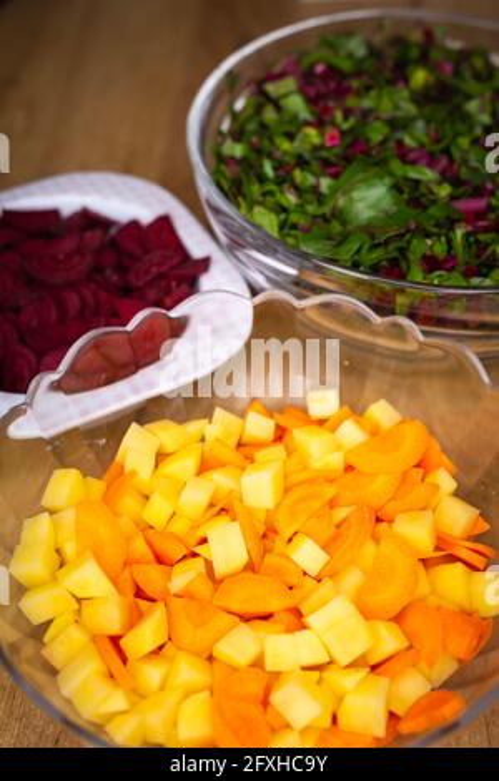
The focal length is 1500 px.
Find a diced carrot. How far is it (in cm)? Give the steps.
Location: (253, 595)
Endpoints: (215, 592), (293, 597)
Size in pixels = √((293 − 215)² + (597 − 592)²) = 78 px
Actual size ≈ 2.6 cm
Distance from the camera = focal length × actual size ÷ size in pixels = 1500 × 2.6 ÷ 78 = 50.0 cm
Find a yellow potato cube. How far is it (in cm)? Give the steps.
Location: (365, 707)
Endpoints: (355, 731), (378, 675)
Size in pixels = √((378 − 355)² + (731 − 675)²) = 61 px
Actual size ≈ 1.9 cm
Distance from the camera = focal length × actual size ÷ size in pixels = 1500 × 1.9 ÷ 61 = 46.7 cm
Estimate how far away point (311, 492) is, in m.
0.53
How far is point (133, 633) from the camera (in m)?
0.49
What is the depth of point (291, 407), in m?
0.58
